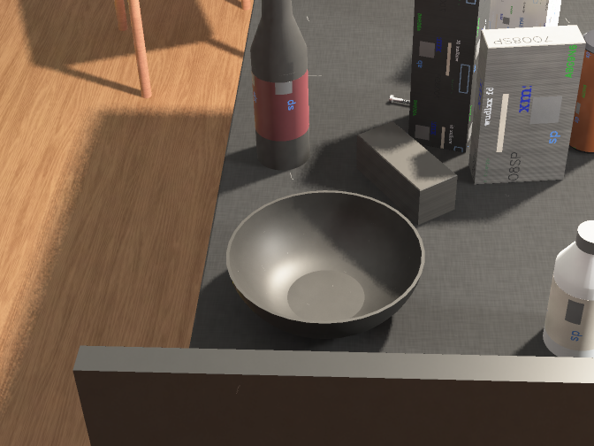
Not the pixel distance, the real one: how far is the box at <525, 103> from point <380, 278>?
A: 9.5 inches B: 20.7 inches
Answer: A: 9.5 inches
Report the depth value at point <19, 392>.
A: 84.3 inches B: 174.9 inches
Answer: A: 84.3 inches
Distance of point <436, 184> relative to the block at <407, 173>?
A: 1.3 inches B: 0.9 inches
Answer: A: 1.3 inches
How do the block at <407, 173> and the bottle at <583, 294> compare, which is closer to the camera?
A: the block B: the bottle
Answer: B: the bottle
